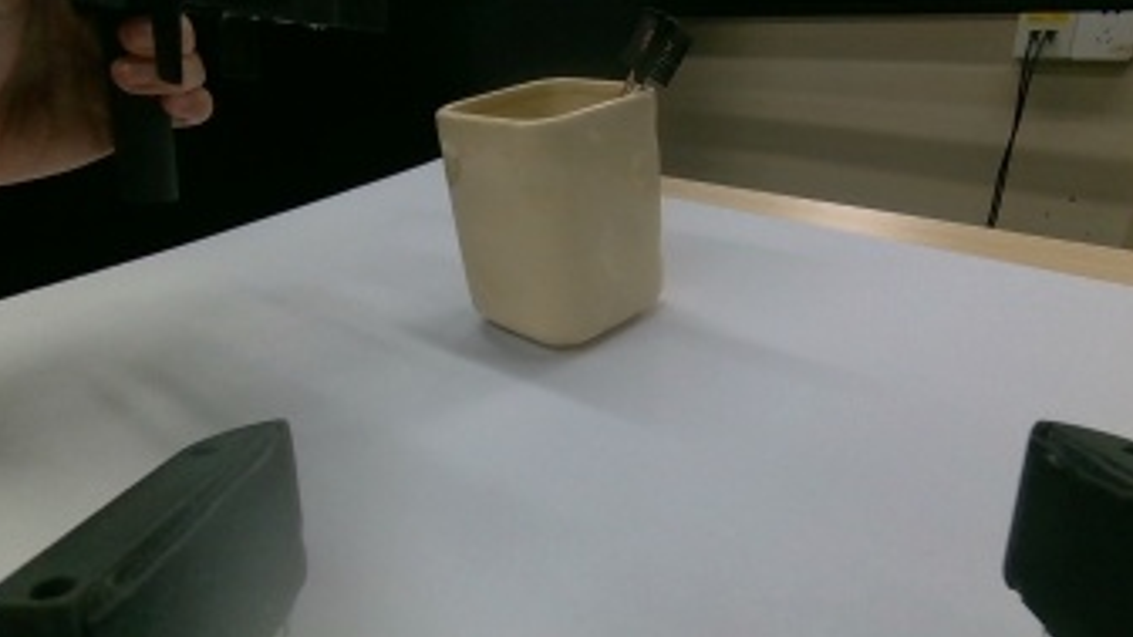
Is the beige square cup's width under 250 millimetres? Return a boolean.
true
the depth at the beige square cup?
300 millimetres
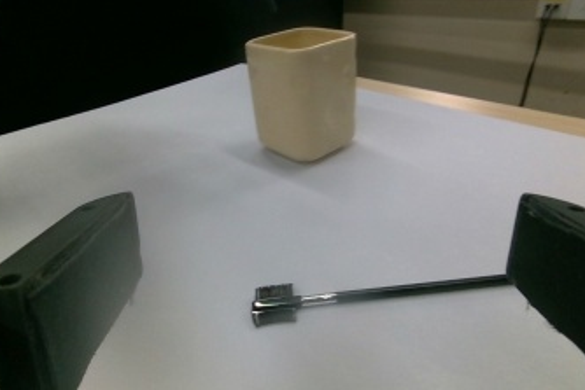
Is the cream square cup's width under 160 millimetres? Return a boolean.
true
the depth at the cream square cup?
311 millimetres
